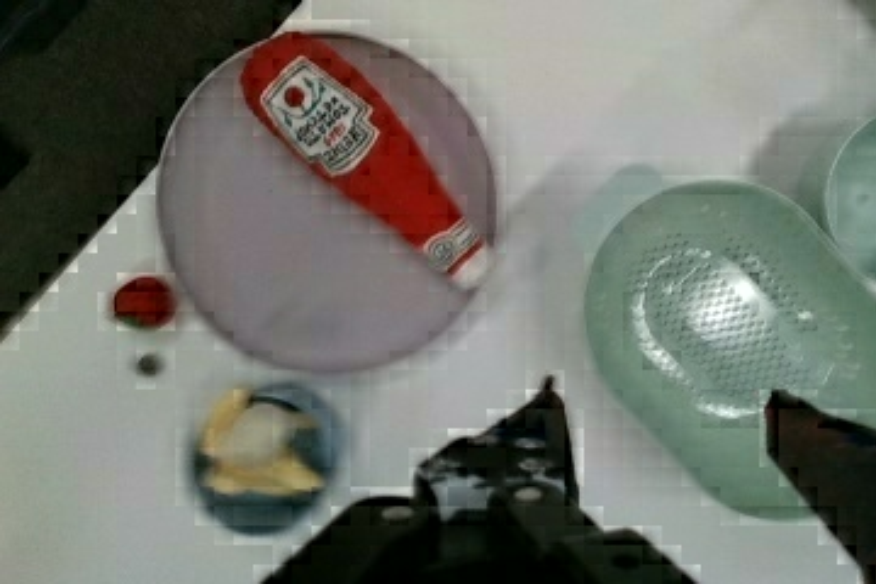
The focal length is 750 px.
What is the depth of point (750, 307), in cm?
55.0
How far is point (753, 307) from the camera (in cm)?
55.0
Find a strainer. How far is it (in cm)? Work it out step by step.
Pixel: (743, 329)
Edges: (648, 428), (839, 258)
Apparent size = √((839 − 648)² + (428 − 258)²) = 256 px
Real size ≈ 17.7 cm
Depth = focal length × real size / apparent size = 750 × 17.7 / 256 = 51.9 cm
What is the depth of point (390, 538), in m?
0.10
